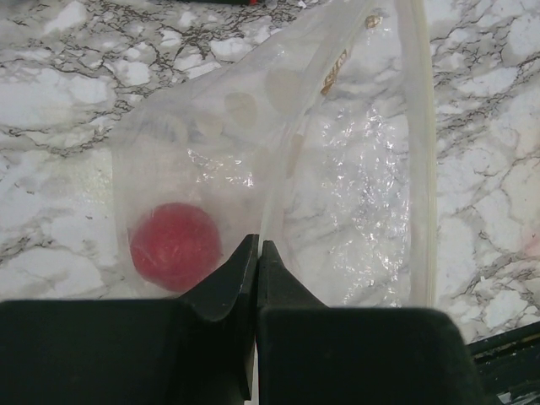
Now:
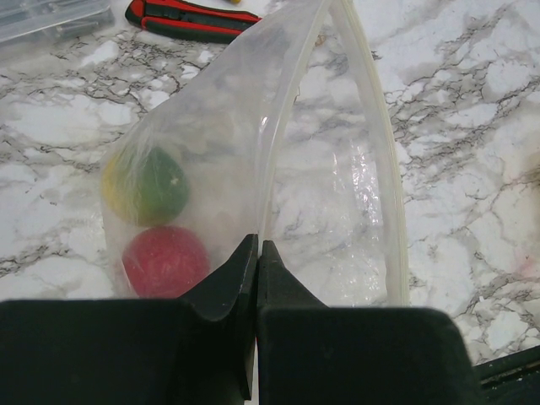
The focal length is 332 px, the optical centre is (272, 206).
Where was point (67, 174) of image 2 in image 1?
[41, 160]
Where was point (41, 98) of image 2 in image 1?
[3, 73]
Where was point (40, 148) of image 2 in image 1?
[9, 132]
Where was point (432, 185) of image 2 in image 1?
[439, 161]
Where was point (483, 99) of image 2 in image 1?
[503, 62]
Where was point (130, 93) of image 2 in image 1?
[104, 65]
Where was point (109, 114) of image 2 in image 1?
[82, 90]
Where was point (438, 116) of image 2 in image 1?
[450, 83]
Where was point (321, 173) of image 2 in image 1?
[319, 151]
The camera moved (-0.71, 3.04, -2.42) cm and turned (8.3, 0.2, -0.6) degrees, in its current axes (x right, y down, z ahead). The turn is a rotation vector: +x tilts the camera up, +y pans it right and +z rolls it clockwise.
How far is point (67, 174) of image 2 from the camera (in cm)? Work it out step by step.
Same point in image 1: (41, 160)
Lens distortion: small
With the camera's turn undone = (41, 160) rotated by (-8.3, -0.2, 0.6) degrees = (42, 206)
Parallax in y = 206 - 174 = 32 px
Pixels from centre = 206 - 206 = 0 px
Depth = (focal length * move down - pixels from centre * move ahead) / parallax = (332 * 3.04 - 0 * (-2.42)) / 32 = (1009.28 - 0) / 32 = 1009.28 / 32 = 31.5 cm
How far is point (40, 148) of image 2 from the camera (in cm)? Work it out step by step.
Same point in image 1: (9, 132)
Lens distortion: small
With the camera's turn undone = (9, 132) rotated by (-8.3, -0.2, 0.6) degrees = (13, 178)
Parallax in y = 178 - 148 = 30 px
Pixels from centre = 178 - 206 = -28 px
Depth = (focal length * move down - pixels from centre * move ahead) / parallax = (332 * 3.04 - (-28) * (-2.42)) / 30 = (1009.28 - 67.76) / 30 = 941.52 / 30 = 31.4 cm
